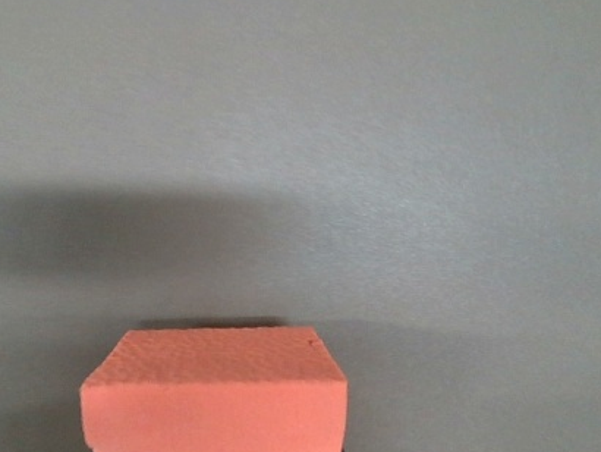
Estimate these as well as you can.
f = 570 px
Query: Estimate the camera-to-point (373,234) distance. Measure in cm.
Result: around 20.4 centimeters
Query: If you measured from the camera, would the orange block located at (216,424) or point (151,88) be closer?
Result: the orange block located at (216,424)
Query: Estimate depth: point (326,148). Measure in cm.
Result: around 20.3 centimeters
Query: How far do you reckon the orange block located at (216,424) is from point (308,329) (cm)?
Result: around 5.9 centimeters
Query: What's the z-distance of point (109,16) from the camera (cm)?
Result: around 19.2 centimeters
